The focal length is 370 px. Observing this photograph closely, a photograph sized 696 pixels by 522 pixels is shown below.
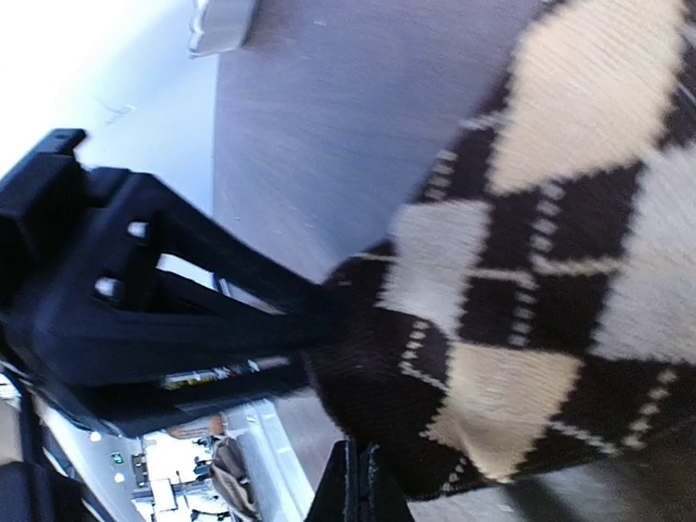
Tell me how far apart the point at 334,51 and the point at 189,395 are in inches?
5.58

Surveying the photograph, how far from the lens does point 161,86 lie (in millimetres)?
451

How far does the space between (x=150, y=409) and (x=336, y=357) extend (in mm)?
60

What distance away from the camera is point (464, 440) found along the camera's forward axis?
0.076 meters

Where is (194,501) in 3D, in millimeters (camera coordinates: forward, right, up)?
(2616, -1438, -2194)

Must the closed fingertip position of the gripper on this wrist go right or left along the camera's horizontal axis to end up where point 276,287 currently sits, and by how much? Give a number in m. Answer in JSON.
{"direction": "left", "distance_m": 0.024}

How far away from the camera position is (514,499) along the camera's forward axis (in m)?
0.075

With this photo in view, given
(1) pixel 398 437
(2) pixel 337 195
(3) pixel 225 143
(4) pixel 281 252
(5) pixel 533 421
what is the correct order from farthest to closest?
1. (3) pixel 225 143
2. (4) pixel 281 252
3. (2) pixel 337 195
4. (1) pixel 398 437
5. (5) pixel 533 421

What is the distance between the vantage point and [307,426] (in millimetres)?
222

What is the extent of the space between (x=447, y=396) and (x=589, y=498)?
0.140 feet

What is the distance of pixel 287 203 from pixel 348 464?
0.156 meters

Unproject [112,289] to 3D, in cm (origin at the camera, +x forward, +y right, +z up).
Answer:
(8.3, -6.4, -0.8)

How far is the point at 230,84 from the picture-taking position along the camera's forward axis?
1.154ft

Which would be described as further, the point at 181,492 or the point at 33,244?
the point at 181,492

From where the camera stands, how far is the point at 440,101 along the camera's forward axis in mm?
90

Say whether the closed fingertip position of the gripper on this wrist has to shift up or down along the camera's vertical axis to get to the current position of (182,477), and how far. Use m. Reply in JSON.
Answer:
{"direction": "down", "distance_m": 1.901}

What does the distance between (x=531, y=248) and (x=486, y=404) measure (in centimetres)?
3.4

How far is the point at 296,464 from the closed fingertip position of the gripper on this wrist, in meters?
0.208

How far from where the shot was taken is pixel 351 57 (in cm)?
12.8

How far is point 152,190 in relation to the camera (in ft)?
0.337

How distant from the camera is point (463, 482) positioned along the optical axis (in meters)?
0.074

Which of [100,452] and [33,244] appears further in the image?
[100,452]

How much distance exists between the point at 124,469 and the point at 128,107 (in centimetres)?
349.1

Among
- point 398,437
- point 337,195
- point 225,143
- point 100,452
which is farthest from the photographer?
point 100,452

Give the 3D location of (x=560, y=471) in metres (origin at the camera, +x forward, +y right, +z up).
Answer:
(0.062, 0.045, -0.046)

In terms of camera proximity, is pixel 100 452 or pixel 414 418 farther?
pixel 100 452

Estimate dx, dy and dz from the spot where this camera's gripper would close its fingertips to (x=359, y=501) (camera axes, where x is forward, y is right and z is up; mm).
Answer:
(-25, 0, 2)
